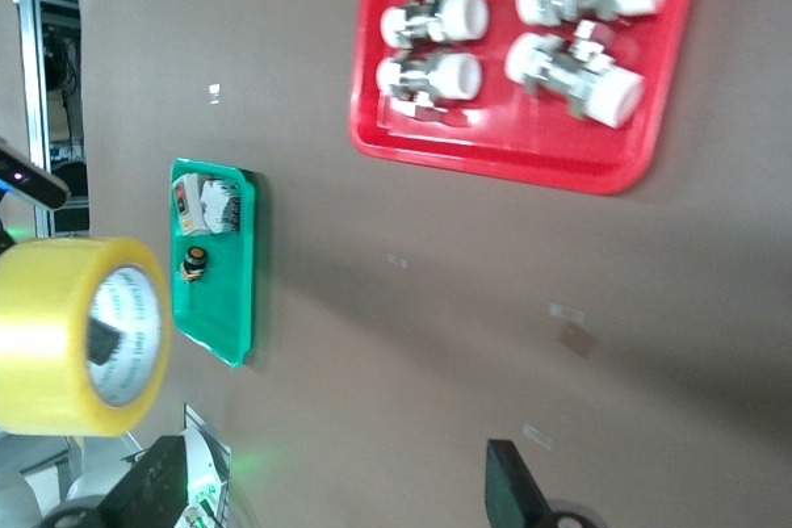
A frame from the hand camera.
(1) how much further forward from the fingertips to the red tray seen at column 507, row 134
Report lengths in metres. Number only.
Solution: 0.33
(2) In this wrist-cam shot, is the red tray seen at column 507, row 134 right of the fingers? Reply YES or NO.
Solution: YES.
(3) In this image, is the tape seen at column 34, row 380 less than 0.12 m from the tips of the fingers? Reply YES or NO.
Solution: NO.
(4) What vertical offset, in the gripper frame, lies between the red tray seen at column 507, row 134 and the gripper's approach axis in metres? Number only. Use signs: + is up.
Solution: 0.15
